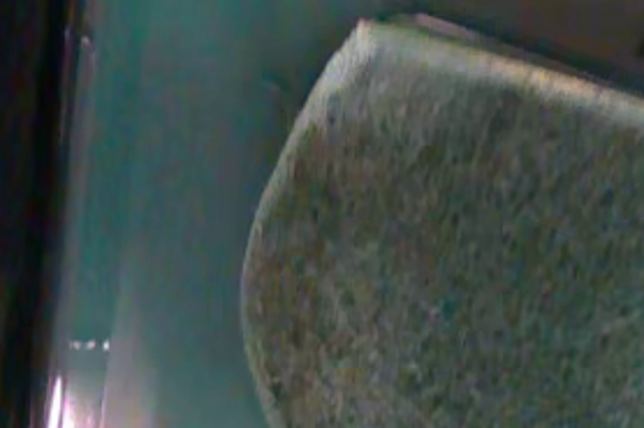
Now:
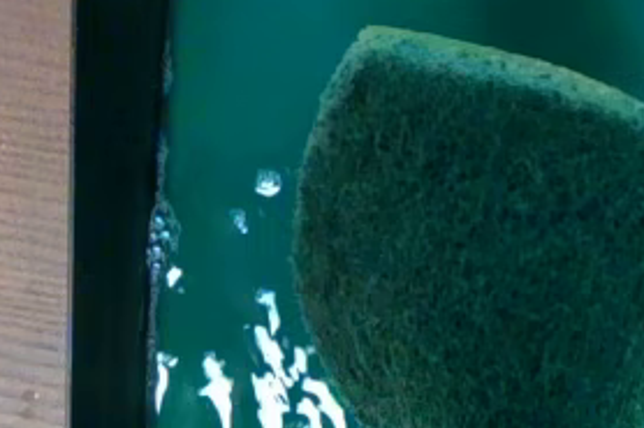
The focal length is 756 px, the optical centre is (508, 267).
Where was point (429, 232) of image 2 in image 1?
moved
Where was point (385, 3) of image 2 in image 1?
out of view
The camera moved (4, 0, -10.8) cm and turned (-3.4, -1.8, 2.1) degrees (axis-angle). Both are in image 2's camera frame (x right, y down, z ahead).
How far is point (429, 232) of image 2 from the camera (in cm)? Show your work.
In image 1: it moved, so can't triangulate
Depth by eye ≈ 8.2 cm
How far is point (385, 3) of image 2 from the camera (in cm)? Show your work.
In image 1: out of view, so can't triangulate
Depth by eye ≈ 20.2 cm
